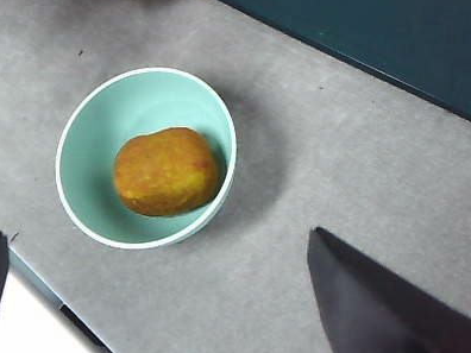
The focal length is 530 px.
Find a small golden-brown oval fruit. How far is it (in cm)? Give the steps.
Location: (167, 170)
Opposite edges: (114, 186), (217, 159)
Size in the image = √((217 - 114)² + (186 - 159)²) = 106 px
Physical size ≈ 6.8 cm
Distance = focal length × physical size / size in the image = 530 × 6.8 / 106 = 34.0 cm
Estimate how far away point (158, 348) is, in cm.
33.9
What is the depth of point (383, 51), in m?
0.364
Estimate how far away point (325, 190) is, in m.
0.344
